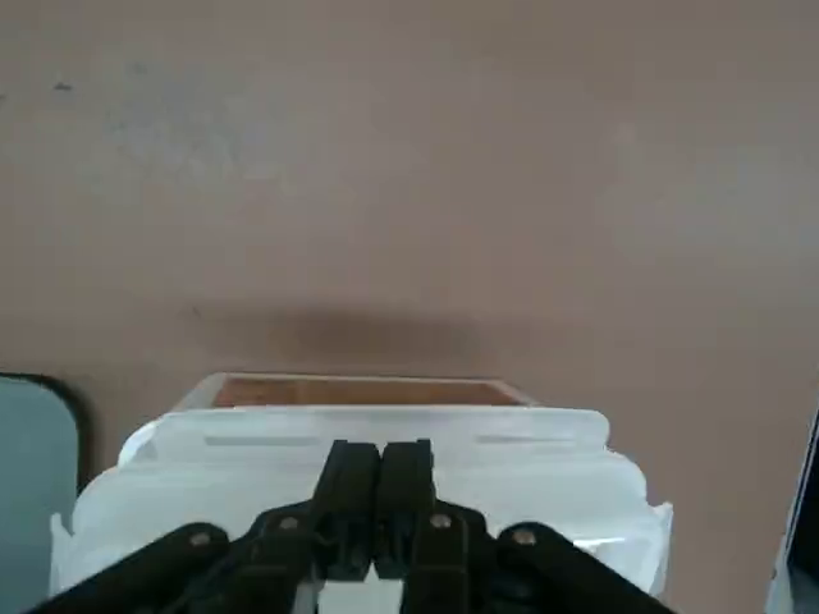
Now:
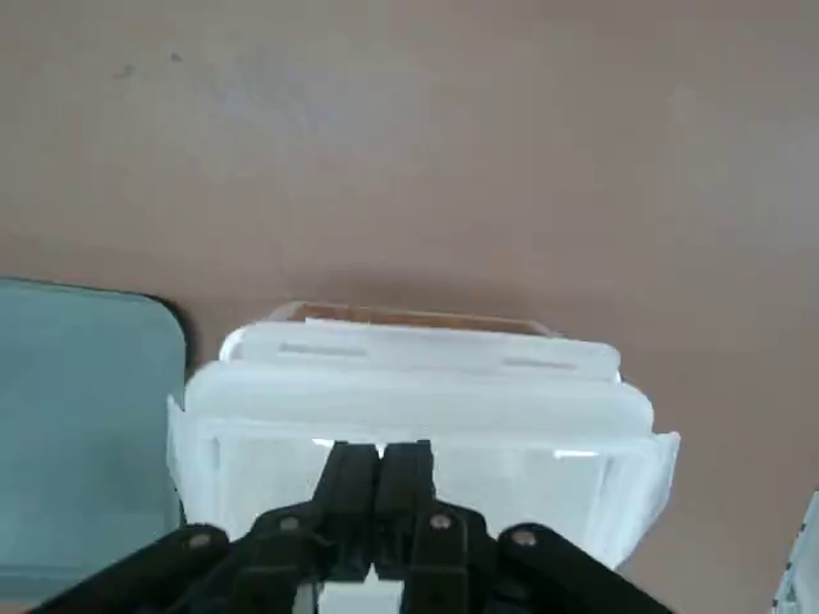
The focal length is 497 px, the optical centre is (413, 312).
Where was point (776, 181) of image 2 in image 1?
[726, 222]
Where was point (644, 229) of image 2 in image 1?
[603, 275]
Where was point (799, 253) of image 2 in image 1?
[751, 294]
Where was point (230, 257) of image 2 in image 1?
[136, 323]
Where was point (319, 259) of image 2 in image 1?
[247, 320]
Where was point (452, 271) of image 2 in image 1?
[402, 329]
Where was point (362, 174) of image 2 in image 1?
[296, 222]
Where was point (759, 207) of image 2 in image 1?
[712, 249]
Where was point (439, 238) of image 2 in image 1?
[387, 292]
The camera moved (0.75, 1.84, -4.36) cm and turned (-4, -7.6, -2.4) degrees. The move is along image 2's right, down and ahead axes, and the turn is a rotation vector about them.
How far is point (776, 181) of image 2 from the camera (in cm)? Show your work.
Same point in image 1: (726, 222)
Lens distortion: small
Without the rotation = (726, 222) rotated by (4, 7.6, 2.4) degrees = (838, 191)
Parallax in x = 838 - 776 = 62 px
Pixels from centre = 838 - 413 = 425 px
Depth = (focal length * move right - pixels from centre * move ahead) / parallax = (497 * 0.75 - 425 * (-4.36)) / 62 = (372.75 - (-1853)) / 62 = 2225.75 / 62 = 35.9 cm
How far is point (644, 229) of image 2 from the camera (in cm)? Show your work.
Same point in image 1: (603, 275)
Lens distortion: small
Without the rotation = (603, 275) rotated by (4, 7.6, 2.4) degrees = (687, 246)
Parallax in x = 687 - 644 = 43 px
Pixels from centre = 687 - 413 = 274 px
Depth = (focal length * move right - pixels from centre * move ahead) / parallax = (497 * 0.75 - 274 * (-4.36)) / 43 = (372.75 - (-1194.64)) / 43 = 1567.39 / 43 = 36.5 cm
